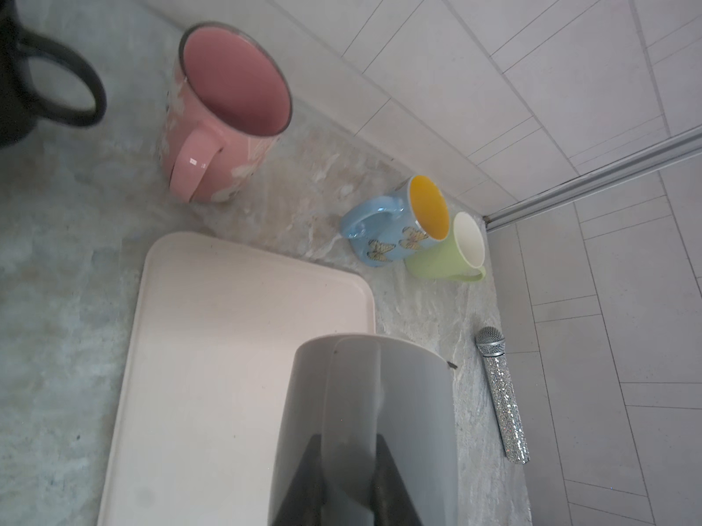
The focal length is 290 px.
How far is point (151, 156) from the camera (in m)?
0.274
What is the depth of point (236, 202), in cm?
31.8
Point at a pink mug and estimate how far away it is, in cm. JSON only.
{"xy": [198, 154], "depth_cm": 20.3}
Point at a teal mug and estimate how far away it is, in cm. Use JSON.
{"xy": [398, 223], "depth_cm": 34.7}
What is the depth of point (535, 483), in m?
0.612
